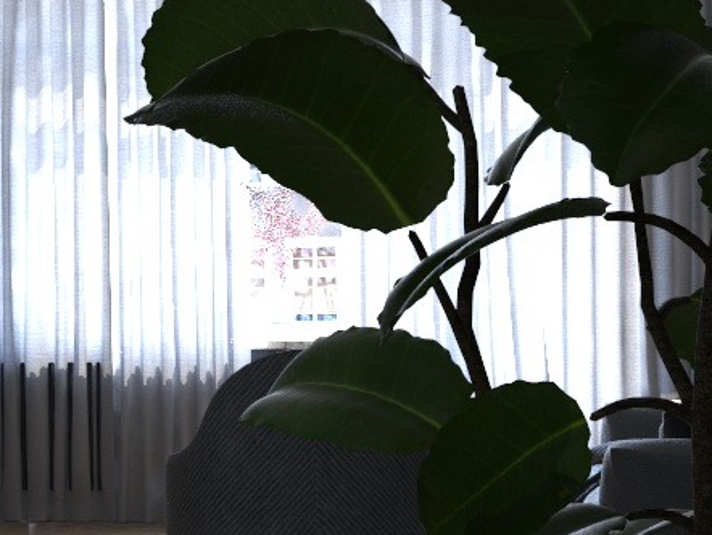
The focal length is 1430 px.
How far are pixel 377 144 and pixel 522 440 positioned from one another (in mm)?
200

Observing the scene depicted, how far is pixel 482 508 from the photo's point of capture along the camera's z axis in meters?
0.84

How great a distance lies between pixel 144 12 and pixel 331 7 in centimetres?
574

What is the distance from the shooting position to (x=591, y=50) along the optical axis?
2.48 feet

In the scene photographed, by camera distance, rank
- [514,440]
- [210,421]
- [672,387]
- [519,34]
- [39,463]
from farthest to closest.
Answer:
[39,463] > [672,387] > [210,421] > [519,34] > [514,440]

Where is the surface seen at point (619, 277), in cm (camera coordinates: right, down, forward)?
(116, 5, 628)

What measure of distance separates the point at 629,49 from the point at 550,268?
18.4ft

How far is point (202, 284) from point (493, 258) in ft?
4.38

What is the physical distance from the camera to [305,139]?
88 centimetres

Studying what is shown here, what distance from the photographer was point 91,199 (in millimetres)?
6750

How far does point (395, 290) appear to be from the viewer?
0.83 m

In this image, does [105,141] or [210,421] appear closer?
[210,421]

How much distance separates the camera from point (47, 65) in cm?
683

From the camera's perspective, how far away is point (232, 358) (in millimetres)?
6518

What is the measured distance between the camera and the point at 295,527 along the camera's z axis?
2.97 meters

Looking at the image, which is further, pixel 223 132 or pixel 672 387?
pixel 672 387

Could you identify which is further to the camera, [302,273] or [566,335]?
[302,273]

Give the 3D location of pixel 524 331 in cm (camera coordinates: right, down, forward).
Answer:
(74, 28, 626)

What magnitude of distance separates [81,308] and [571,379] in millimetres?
2273

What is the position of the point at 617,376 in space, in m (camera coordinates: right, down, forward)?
(1.16, 0.48, 6.26)

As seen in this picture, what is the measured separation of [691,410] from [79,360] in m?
5.96

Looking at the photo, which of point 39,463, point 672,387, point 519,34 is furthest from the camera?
point 39,463

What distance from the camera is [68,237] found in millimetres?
6770
